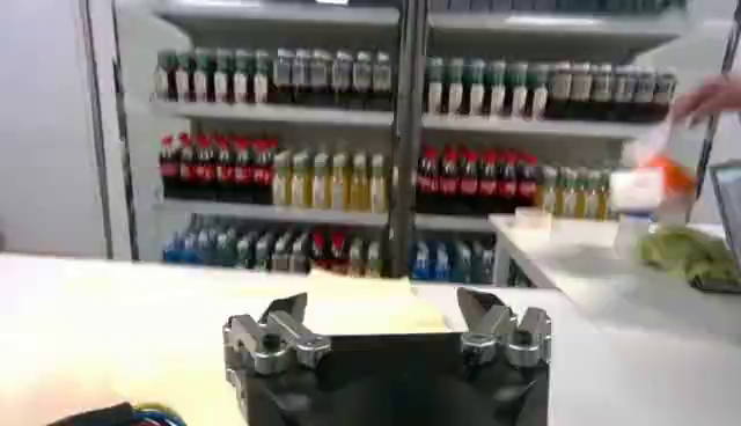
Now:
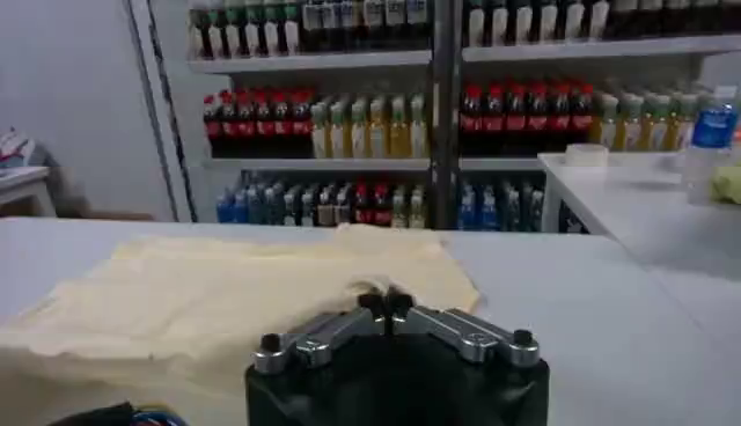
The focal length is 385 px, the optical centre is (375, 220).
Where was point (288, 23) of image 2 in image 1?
[258, 76]
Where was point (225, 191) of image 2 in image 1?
[173, 235]
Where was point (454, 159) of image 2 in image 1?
[411, 216]
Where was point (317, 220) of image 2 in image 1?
[271, 269]
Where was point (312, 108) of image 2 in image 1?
[274, 157]
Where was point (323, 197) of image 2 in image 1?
[279, 246]
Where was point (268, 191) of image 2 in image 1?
[220, 237]
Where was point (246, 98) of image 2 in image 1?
[206, 143]
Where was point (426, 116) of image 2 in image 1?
[386, 174]
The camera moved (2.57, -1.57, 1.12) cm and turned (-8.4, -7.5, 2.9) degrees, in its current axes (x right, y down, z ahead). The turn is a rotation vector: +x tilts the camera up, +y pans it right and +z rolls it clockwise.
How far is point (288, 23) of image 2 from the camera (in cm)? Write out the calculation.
In image 1: (258, 76)
Lens distortion: small
Without the rotation = (258, 76) rotated by (8.4, 7.5, -2.9) degrees = (297, 19)
Parallax in x = 297 - 288 = 9 px, too small to triangulate
Depth ≈ 131.4 cm
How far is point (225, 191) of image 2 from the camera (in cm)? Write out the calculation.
In image 1: (173, 235)
Lens distortion: small
Without the rotation = (173, 235) rotated by (8.4, 7.5, -2.9) degrees = (233, 188)
Parallax in x = 233 - 225 = 8 px, too small to triangulate
Depth ≈ 158.8 cm
